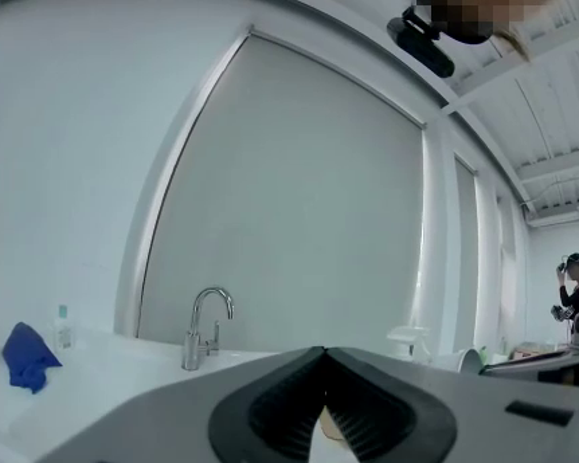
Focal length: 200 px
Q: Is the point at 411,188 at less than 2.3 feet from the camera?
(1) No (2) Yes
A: (1) No
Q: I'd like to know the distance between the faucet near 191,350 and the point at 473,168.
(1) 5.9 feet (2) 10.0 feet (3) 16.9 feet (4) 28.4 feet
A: (2) 10.0 feet
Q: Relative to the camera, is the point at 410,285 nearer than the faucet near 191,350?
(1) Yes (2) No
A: (2) No
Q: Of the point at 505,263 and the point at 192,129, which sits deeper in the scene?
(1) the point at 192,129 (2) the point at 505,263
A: (2) the point at 505,263
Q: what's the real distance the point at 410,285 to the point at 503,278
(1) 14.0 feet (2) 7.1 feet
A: (2) 7.1 feet
